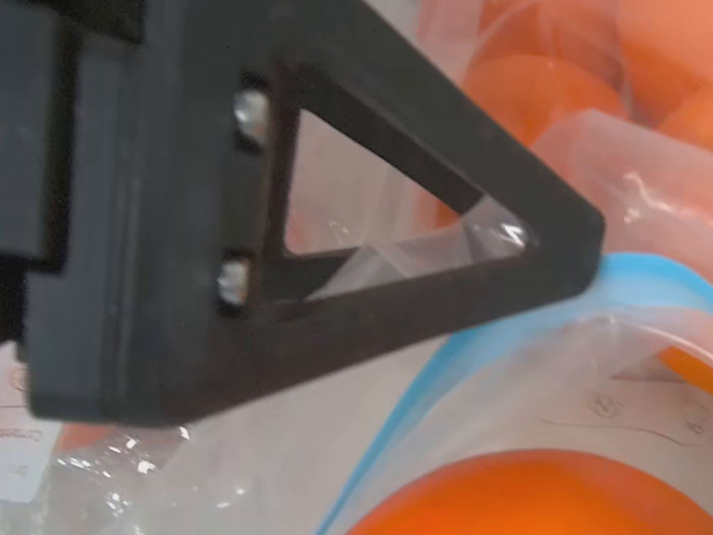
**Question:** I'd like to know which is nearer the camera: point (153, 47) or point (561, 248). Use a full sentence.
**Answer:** Weighing point (153, 47) against point (561, 248) for camera distance, the nearer is point (153, 47).

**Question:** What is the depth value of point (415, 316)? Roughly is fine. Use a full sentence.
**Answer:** Relative to the camera, point (415, 316) sits at a depth of 4 inches.

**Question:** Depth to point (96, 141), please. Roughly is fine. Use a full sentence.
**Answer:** Seen from the camera, point (96, 141) lies at a depth of 4 inches.

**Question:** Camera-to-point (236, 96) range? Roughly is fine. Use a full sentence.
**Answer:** Measured from the camera, point (236, 96) is 4 inches away.

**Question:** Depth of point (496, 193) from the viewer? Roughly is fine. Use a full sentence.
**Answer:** The estimated depth of point (496, 193) from the camera is 4 inches.

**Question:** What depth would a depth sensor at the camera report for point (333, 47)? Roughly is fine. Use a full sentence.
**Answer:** The range from the camera to point (333, 47) is 4 inches.

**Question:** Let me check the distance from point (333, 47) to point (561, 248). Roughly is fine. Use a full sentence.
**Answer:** Measured in 3D, the distance from point (333, 47) to point (561, 248) is 2 inches.

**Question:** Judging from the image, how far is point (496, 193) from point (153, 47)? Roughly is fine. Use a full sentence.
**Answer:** The straight-line distance between point (496, 193) and point (153, 47) is 2 inches.

